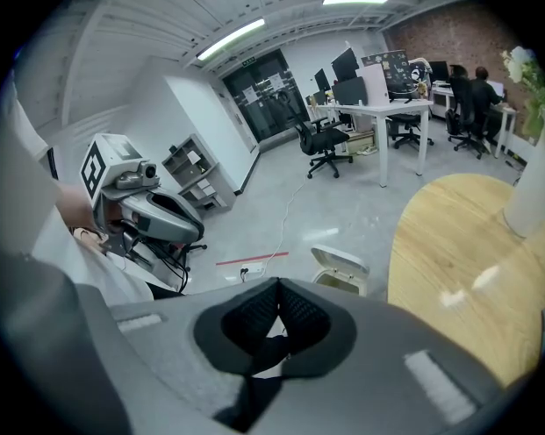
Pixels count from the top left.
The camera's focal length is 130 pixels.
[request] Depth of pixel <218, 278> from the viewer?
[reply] Roughly 1.28 meters.
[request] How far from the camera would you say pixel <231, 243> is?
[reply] I'd say 1.58 meters.
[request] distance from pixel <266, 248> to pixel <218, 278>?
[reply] My estimate is 0.62 meters.
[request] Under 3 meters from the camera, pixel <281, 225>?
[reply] yes
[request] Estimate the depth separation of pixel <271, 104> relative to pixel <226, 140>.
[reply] Estimated 0.89 meters.
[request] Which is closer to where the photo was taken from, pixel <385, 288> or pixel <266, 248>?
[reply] Pretty sure it's pixel <385, 288>.
